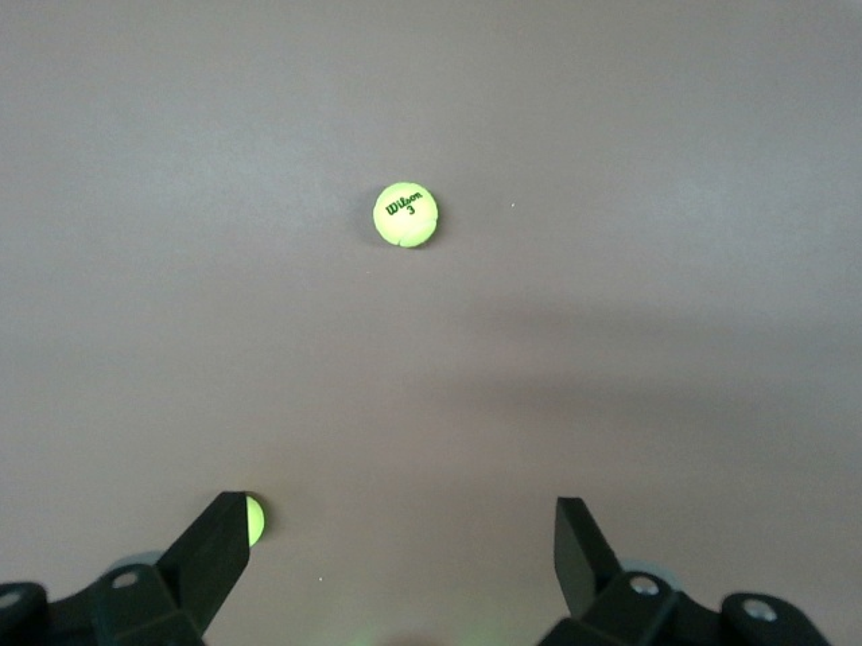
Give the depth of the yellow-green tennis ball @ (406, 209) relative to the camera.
The yellow-green tennis ball @ (406, 209) sits about 54.1 cm away.
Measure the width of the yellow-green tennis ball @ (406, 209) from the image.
Around 6.7 cm across.
